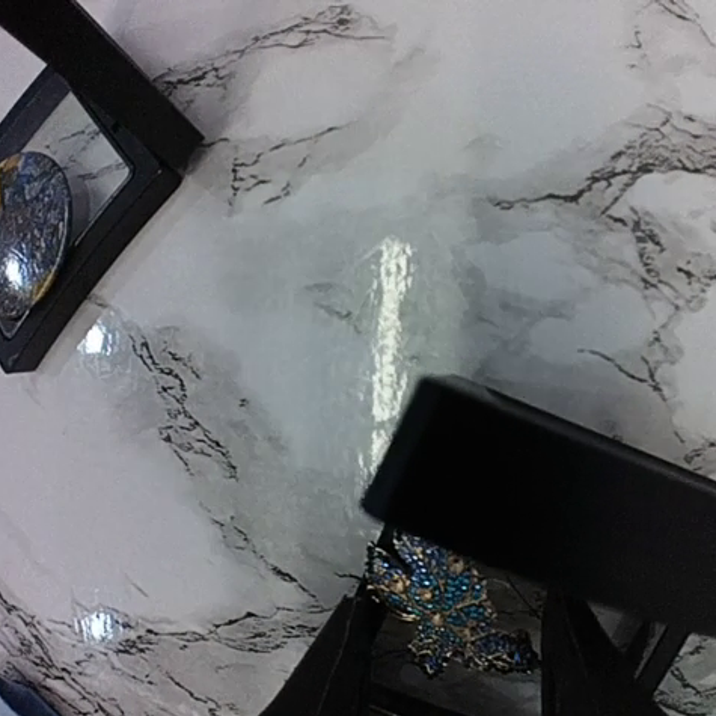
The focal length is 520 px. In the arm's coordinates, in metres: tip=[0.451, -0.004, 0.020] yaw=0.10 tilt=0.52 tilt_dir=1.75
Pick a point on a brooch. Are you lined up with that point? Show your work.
Brooch: pixel (425, 584)
Spot straight below the gripper: (443, 618)
Offset right in the picture ~ -0.003 m
Offset up in the picture ~ 0.007 m
Picture right, in the arm's axes = (cos(yaw), sin(yaw)) = (cos(0.10), sin(0.10)) = (0.995, 0.100)
Picture up, in the arm's axes = (-sin(yaw), cos(yaw)) = (-0.100, 0.995)
Move = offset right * picture right + offset up * picture up = -0.003 * (0.995, 0.100) + 0.007 * (-0.100, 0.995) = (-0.004, 0.007) m
Goal = tip + move = (0.451, -0.004) + (-0.004, 0.007) = (0.447, 0.003) m
Length of the move = sqrt((-0.004)**2 + 0.007**2) = 0.008 m
Lined up (within 0.02 m)? 0.008 < 0.02, so yes
